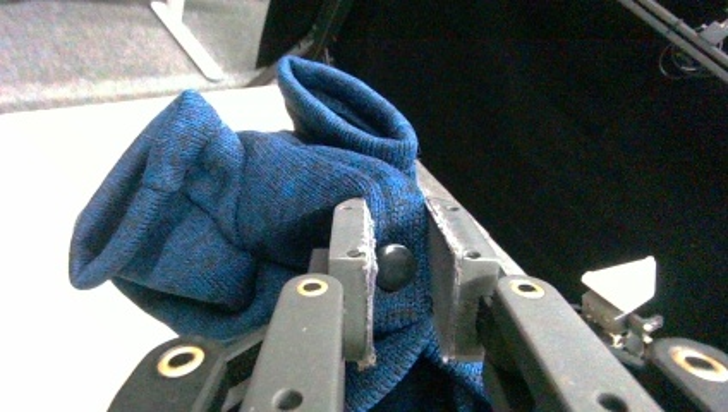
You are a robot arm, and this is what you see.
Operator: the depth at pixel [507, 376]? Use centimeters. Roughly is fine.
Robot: The camera is 7 cm from pixel [507, 376].
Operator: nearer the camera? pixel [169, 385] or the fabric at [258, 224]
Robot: Pixel [169, 385] is closest.
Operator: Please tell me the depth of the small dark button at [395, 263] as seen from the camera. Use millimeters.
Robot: 103 mm, roughly.
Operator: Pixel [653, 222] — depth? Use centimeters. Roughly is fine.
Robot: Approximately 111 cm.
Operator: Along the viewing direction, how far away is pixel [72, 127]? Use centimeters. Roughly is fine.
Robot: Maybe 38 cm.
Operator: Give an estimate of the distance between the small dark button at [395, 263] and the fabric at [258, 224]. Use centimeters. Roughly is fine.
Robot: I get 4 cm.
